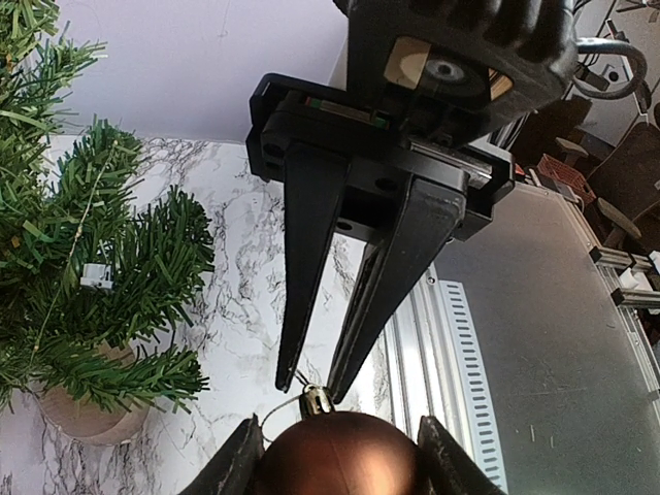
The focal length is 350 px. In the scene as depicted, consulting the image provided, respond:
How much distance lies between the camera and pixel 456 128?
0.241 feet

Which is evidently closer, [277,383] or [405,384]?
[277,383]

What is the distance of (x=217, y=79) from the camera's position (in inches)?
21.79

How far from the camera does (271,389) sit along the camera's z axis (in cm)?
32.2

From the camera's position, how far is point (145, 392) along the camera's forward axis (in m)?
0.130

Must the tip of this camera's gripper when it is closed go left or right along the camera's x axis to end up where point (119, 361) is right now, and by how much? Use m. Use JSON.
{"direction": "left", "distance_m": 0.108}

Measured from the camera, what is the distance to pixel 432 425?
0.268ft

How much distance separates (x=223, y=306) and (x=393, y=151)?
31.2 centimetres

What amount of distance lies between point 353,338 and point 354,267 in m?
0.339

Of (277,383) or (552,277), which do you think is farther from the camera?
(552,277)

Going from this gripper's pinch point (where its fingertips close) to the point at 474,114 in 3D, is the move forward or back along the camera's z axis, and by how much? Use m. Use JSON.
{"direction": "back", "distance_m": 0.029}

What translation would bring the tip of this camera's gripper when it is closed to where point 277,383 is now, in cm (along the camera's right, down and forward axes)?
(-2.1, -1.0, 1.8)

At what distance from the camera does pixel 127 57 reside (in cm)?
49.4

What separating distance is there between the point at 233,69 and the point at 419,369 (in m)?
0.562

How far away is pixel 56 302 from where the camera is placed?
0.563 ft

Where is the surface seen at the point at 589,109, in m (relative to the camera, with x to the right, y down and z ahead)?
(2.042, -1.167, 2.132)

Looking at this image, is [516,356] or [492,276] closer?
[516,356]

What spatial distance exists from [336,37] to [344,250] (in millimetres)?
361

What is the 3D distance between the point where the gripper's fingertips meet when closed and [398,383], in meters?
0.284

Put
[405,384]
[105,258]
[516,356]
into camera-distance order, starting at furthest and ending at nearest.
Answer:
1. [516,356]
2. [405,384]
3. [105,258]

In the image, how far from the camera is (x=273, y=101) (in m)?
0.115

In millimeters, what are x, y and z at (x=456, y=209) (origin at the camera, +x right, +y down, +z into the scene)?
(38, -14, 105)

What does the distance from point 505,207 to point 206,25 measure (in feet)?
2.127

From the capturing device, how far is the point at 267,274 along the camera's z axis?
0.410 metres

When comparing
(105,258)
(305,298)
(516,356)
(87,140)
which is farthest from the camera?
(516,356)

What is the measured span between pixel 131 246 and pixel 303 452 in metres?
0.174

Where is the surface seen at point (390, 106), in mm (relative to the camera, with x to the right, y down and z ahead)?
(12, -34, 74)
